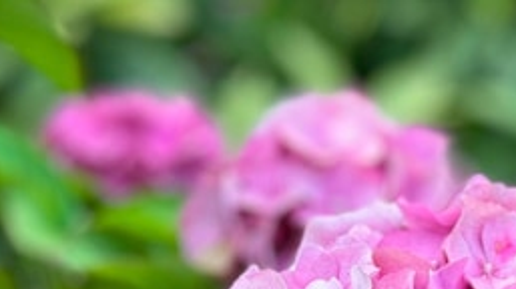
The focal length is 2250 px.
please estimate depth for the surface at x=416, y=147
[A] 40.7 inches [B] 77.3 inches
A
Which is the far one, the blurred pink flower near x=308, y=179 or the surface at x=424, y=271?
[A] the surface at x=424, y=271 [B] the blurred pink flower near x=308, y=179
B
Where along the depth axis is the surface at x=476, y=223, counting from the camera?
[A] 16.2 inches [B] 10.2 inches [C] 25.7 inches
C
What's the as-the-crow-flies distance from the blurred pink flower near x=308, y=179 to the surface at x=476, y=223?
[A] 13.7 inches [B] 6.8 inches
A
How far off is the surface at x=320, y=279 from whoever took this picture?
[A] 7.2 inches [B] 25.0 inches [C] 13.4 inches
B
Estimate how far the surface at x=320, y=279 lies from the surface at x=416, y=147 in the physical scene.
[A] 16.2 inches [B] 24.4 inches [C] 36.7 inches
A
